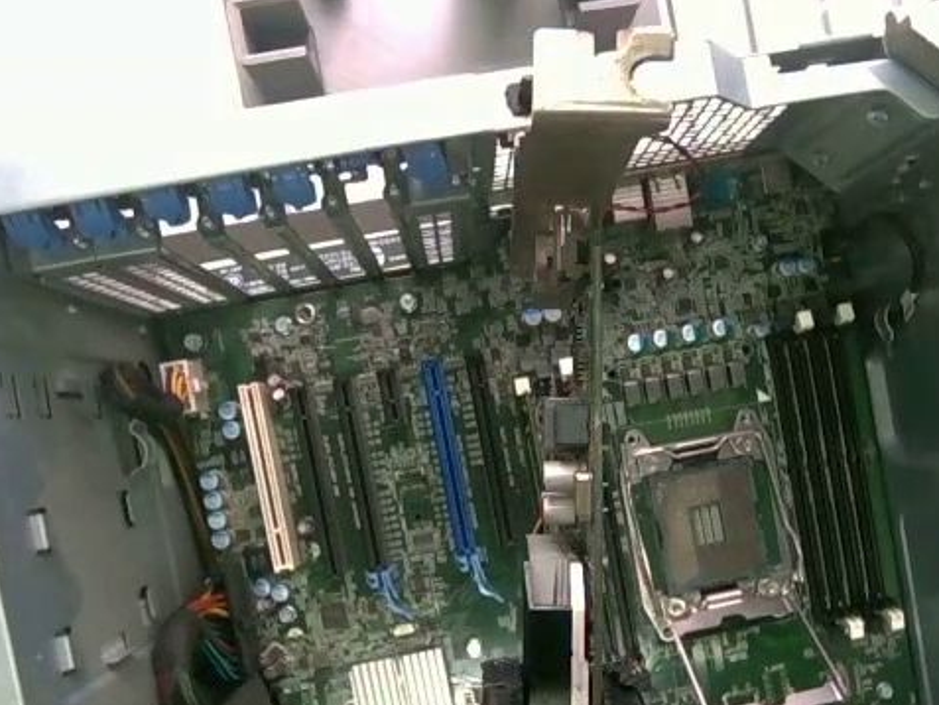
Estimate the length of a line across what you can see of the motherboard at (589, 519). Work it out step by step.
Physical size ≈ 30.8 cm
Edge pixels: (249, 602), (875, 450)
Size in pixels = √((875 − 249)² + (602 − 450)²) = 644 px
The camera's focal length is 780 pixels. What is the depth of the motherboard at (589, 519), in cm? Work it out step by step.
Distance from the camera = focal length × physical size ÷ size in pixels = 780 × 30.8 ÷ 644 = 37.3 cm
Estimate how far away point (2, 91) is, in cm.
36.4
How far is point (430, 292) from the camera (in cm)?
36.4
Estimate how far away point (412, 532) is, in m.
0.365
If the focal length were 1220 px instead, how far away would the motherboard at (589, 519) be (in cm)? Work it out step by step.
Distance from the camera = focal length × physical size ÷ size in pixels = 1220 × 30.8 ÷ 644 = 58.3 cm
